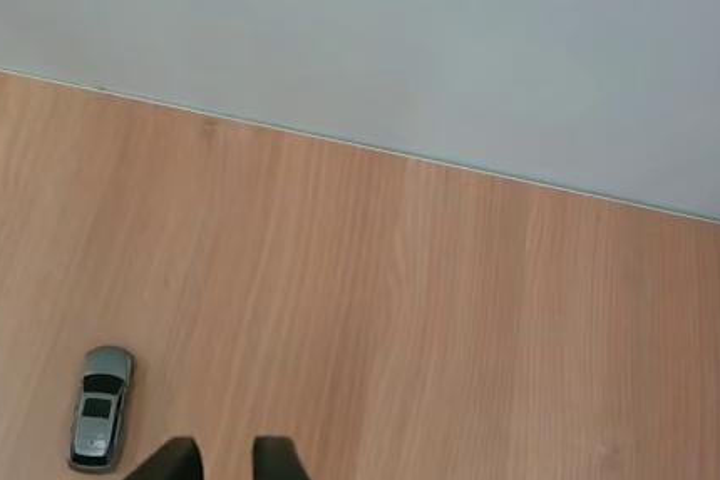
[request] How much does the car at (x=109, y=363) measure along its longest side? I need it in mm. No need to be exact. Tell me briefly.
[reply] At full length, the car at (x=109, y=363) measures close to 66 millimetres.
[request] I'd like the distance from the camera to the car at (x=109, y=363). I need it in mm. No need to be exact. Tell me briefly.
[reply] From where the picture was taken, the car at (x=109, y=363) is about 351 millimetres away.
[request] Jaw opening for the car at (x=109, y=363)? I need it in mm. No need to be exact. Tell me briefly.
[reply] Measured across, the car at (x=109, y=363) comes to 24 millimetres.
